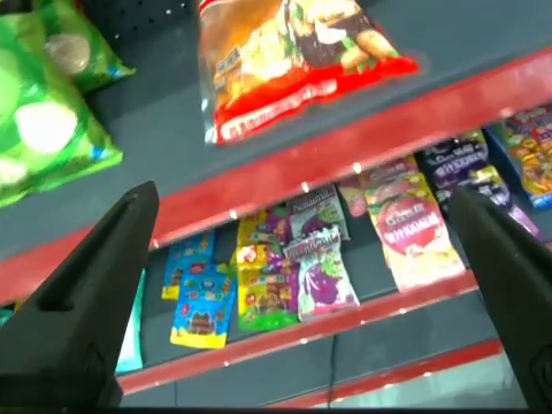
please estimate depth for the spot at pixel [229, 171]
Around 31.8 cm.

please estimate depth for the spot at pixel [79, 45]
Around 44.3 cm.

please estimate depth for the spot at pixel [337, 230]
Around 68.8 cm.

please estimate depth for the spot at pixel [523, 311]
Around 8.8 cm.

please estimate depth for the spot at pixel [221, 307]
Around 70.4 cm.

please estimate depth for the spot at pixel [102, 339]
Around 8.8 cm.

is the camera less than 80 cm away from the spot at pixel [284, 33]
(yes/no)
Yes

